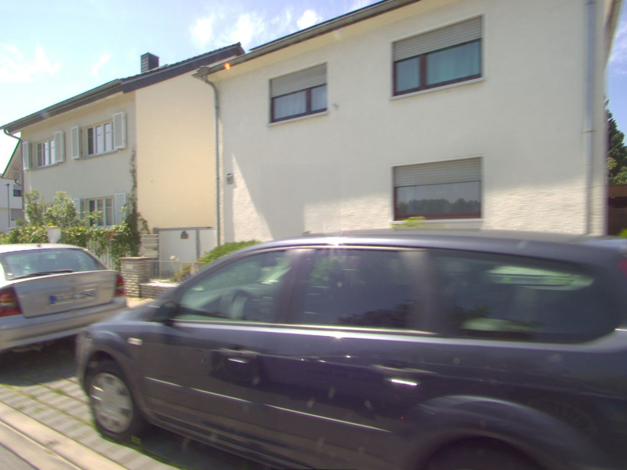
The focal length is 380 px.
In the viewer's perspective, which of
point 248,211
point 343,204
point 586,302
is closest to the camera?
point 586,302

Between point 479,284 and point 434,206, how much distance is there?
666 centimetres

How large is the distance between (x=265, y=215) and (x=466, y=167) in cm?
559

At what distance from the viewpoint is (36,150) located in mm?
18711

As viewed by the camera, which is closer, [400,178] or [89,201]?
[400,178]

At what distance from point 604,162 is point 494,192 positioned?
6.04ft

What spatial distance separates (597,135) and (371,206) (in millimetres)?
4533

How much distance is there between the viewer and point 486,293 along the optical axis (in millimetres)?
2627

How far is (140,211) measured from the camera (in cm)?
1433

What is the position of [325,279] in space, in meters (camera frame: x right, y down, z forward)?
(0.07, 0.25, 2.22)

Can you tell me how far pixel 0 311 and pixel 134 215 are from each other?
10.6 meters

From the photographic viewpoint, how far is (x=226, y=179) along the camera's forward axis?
12.1 meters

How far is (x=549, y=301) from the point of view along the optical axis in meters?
2.66

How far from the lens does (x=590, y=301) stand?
2467mm

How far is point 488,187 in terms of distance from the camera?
7.91 meters

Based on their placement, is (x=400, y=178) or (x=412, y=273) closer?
(x=412, y=273)

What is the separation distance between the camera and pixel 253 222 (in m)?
11.5

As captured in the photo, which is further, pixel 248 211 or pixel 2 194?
pixel 2 194

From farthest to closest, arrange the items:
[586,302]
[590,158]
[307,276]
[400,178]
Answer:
[400,178] > [590,158] > [586,302] > [307,276]

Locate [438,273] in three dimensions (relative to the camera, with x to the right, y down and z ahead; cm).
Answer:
(59, 17, 180)

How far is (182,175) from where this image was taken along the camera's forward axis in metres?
15.9

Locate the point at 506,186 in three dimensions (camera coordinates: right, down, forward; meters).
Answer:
(3.86, -0.93, 7.74)

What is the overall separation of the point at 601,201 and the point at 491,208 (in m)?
1.81
